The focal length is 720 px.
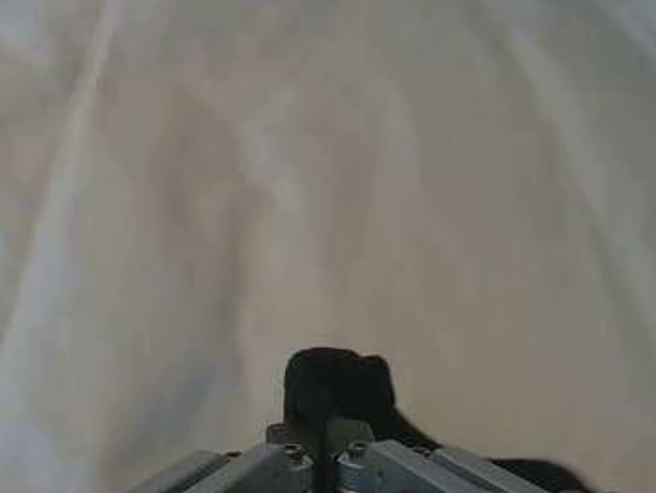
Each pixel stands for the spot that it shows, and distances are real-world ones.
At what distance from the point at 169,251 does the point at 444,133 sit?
0.917ft

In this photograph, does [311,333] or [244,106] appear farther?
[244,106]

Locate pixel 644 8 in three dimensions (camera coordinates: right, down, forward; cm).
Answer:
(45.4, -34.3, 107.8)

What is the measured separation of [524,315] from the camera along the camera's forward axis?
429 millimetres

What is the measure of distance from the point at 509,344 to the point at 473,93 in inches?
10.75

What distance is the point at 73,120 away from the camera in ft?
1.15

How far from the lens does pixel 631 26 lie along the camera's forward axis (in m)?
1.00

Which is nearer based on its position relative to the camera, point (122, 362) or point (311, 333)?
point (122, 362)

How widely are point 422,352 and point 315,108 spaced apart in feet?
0.63

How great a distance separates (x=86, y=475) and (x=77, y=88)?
0.22 metres

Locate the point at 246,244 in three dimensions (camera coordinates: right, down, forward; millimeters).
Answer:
(-41, -1, 357)

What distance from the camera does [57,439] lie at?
233mm

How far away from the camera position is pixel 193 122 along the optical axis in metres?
0.40

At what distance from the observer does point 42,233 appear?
290 millimetres

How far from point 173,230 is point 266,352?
0.07m

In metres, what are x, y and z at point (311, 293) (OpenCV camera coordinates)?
(-0.008, 0.024, 0.355)

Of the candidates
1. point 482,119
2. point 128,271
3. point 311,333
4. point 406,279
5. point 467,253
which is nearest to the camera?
point 128,271

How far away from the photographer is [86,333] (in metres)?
0.27

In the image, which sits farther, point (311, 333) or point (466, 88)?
point (466, 88)

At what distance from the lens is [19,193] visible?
29.9 centimetres

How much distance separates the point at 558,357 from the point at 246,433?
0.21 metres

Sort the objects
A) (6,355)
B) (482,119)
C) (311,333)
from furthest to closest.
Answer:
(482,119) > (311,333) > (6,355)

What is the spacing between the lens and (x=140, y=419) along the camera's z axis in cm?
25.7
